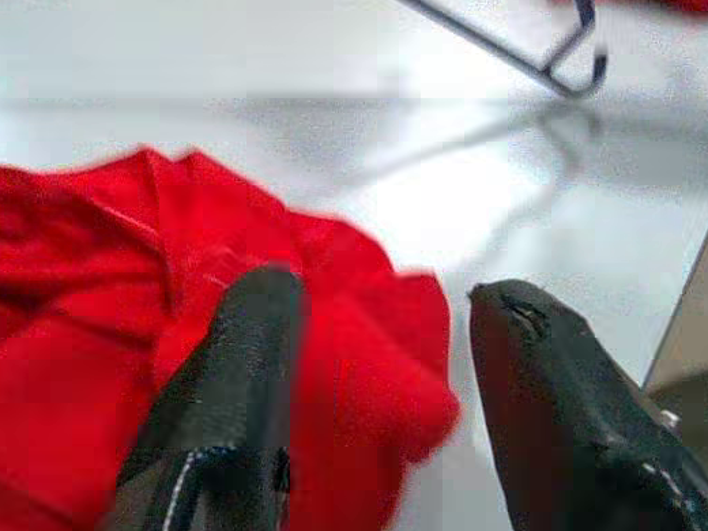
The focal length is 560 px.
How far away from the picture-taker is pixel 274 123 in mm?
313

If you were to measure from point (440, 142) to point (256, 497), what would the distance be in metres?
0.25

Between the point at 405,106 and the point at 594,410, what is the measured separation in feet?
0.89

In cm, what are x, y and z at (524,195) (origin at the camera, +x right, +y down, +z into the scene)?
(8.0, -3.3, 26.3)

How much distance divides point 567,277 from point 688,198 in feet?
0.25

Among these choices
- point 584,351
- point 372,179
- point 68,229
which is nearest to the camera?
point 584,351

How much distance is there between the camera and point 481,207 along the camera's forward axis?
26.0 centimetres

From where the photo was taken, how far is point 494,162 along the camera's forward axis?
278 mm

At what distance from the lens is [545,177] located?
10.60 inches

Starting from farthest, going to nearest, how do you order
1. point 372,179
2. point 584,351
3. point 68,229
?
1. point 372,179
2. point 68,229
3. point 584,351

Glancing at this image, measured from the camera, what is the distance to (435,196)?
0.27m

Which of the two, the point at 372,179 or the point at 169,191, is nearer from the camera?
the point at 169,191

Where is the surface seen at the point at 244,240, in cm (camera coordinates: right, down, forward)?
(-4.2, -0.9, 20.9)

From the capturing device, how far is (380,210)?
0.26 metres

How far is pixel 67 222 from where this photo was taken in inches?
8.26

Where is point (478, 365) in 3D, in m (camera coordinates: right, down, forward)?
(0.021, 0.017, 0.093)

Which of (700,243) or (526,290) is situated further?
(700,243)

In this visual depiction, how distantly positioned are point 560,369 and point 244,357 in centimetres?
3.8

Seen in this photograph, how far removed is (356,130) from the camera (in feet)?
0.99

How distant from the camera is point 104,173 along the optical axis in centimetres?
22.3

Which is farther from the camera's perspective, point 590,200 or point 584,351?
point 590,200

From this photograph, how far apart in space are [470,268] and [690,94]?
0.567 feet

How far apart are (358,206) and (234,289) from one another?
186 millimetres
